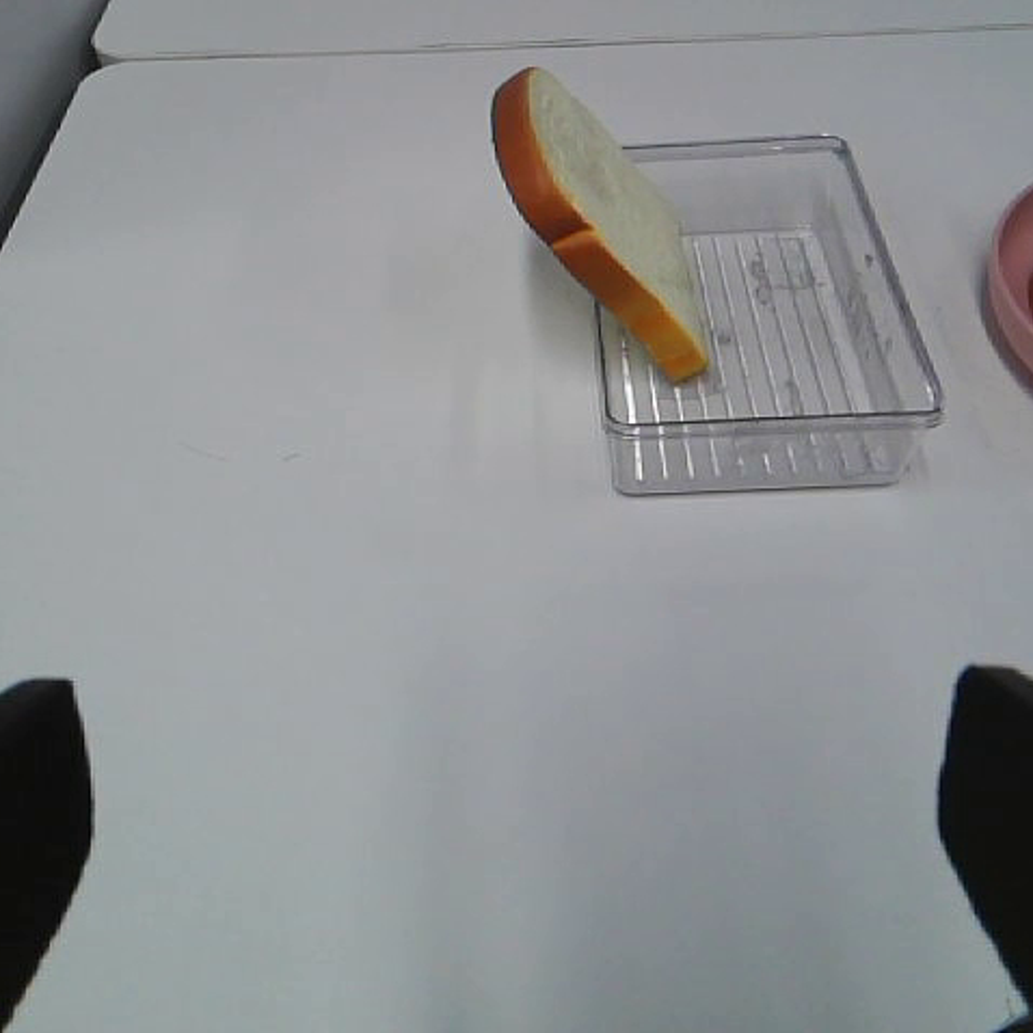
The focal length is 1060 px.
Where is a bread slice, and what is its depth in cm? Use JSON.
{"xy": [612, 227], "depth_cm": 44.9}
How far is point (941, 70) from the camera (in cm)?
66.2
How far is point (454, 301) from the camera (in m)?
0.540
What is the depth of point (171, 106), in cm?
66.5
